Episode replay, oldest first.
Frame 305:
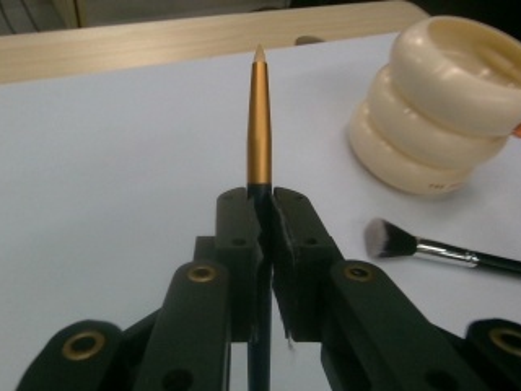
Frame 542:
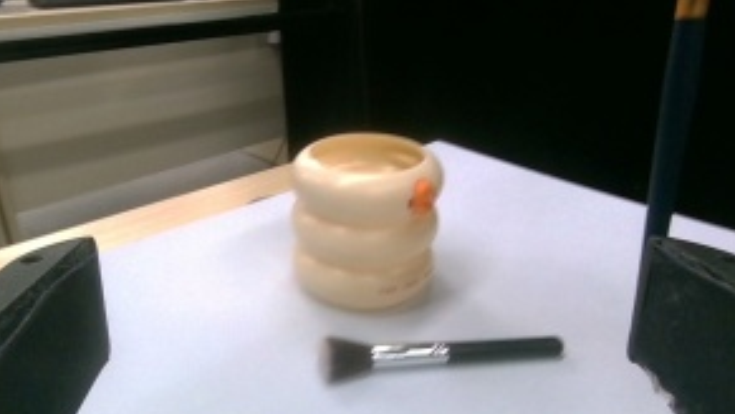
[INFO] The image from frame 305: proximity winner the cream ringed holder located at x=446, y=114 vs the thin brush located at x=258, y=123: The thin brush
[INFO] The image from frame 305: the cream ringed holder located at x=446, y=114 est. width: 9.5 cm
